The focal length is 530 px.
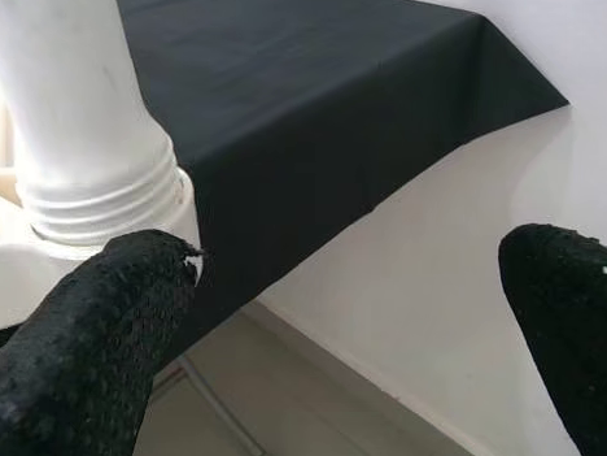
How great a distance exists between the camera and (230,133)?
324mm

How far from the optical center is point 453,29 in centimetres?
44.7

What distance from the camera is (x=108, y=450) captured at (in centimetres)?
6.9

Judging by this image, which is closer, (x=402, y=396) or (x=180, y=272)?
(x=180, y=272)

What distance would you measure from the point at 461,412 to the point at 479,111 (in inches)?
20.20

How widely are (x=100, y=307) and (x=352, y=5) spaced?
0.493m

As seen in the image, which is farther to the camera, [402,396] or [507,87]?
[402,396]

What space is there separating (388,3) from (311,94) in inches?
7.98

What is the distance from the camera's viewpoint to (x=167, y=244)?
93mm

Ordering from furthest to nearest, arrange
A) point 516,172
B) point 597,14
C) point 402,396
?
point 402,396 → point 516,172 → point 597,14

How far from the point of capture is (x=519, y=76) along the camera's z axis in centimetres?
47.6

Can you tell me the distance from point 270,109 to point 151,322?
0.283 meters

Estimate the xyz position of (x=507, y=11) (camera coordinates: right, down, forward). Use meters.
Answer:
(0.184, -0.195, 0.468)

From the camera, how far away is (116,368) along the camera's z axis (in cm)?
7.0

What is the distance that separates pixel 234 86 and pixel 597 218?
1.184ft

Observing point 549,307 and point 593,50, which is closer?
point 549,307

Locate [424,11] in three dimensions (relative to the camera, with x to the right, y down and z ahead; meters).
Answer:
(0.113, -0.202, 0.484)

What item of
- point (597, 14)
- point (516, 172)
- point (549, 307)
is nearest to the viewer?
point (549, 307)

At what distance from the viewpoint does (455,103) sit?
18.53 inches

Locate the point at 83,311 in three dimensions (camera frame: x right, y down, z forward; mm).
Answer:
(-28, 10, 68)

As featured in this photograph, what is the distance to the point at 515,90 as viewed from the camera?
48.2 centimetres

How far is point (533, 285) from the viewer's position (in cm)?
8.8

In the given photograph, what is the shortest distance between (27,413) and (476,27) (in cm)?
49.2
